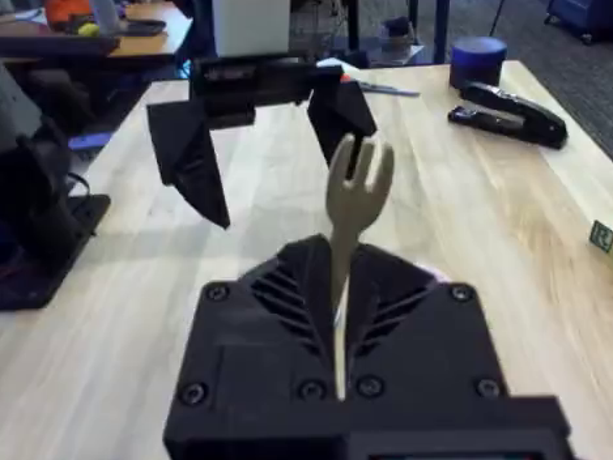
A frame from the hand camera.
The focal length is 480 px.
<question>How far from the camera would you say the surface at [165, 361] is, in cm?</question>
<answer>I'd estimate 45.0 centimetres.</answer>
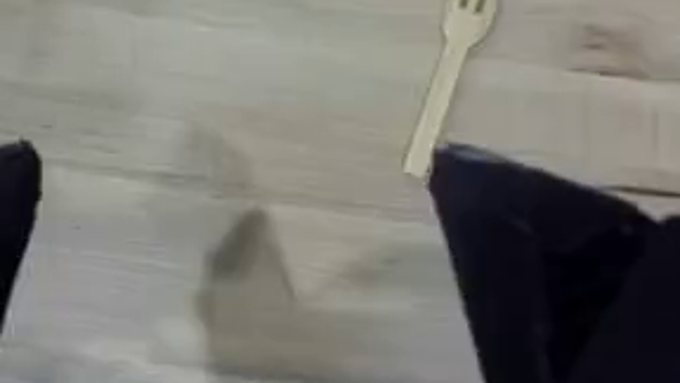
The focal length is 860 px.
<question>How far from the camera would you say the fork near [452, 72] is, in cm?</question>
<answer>I'd estimate 46.3 centimetres.</answer>
